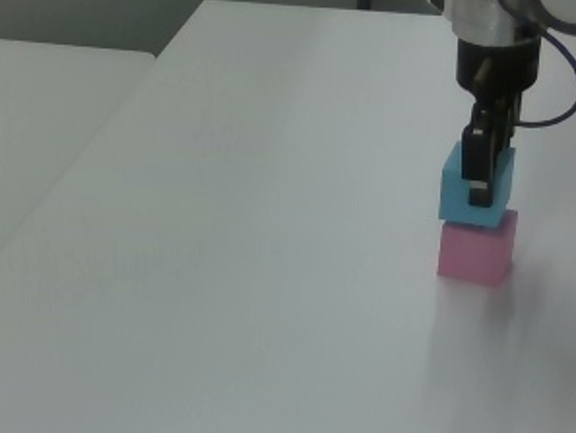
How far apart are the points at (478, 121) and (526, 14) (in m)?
0.114
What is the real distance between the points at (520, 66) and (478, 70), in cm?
3.8
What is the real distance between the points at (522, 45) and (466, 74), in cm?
5.6
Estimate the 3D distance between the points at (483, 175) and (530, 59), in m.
0.116
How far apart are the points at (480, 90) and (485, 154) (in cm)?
6.0
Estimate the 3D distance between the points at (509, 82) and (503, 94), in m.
0.013
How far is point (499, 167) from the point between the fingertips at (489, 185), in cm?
3.1
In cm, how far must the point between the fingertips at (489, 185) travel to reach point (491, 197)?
4.0
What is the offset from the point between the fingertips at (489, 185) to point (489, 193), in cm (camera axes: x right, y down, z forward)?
-1.1, 1.2, -3.8
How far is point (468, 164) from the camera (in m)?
1.137
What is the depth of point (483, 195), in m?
1.175
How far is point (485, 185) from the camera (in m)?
1.167
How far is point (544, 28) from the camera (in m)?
1.074
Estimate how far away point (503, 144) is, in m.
1.144
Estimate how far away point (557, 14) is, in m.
0.941
